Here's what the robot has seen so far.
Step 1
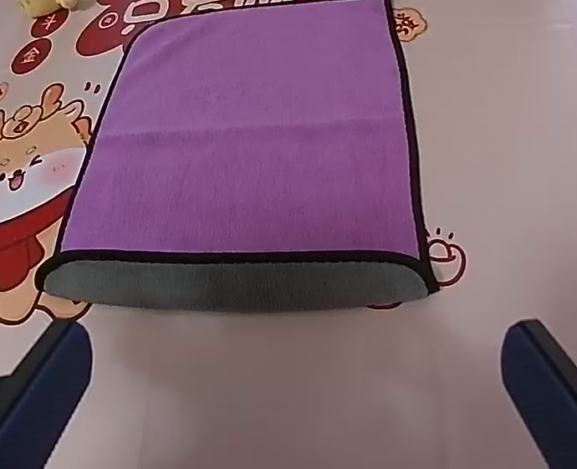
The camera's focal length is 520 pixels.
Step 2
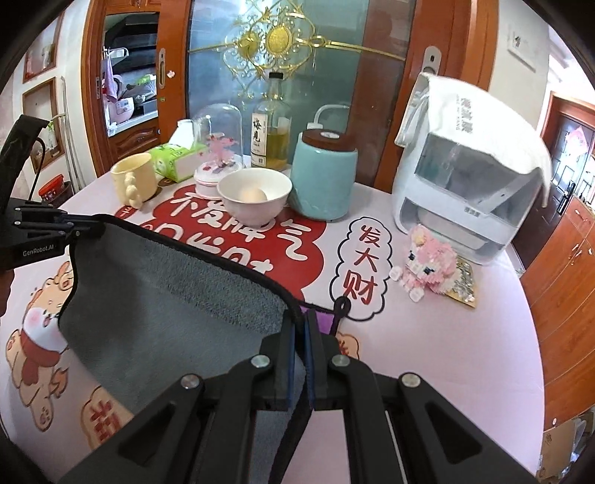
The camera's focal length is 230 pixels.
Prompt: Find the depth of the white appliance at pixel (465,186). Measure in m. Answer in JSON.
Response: {"result_m": 0.280}

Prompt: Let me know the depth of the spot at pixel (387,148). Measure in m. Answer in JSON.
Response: {"result_m": 0.448}

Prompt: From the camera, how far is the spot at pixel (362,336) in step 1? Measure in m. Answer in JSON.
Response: {"result_m": 0.337}

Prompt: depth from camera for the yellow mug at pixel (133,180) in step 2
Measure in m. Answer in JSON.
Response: {"result_m": 0.308}

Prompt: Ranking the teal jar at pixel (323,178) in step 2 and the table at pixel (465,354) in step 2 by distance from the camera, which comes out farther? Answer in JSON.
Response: {"result": "teal jar"}

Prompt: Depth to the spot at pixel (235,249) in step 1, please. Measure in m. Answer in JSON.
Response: {"result_m": 0.377}

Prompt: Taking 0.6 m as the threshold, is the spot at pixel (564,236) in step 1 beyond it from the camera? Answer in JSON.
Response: {"result": false}

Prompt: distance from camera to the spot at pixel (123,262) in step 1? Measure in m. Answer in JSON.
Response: {"result_m": 0.355}

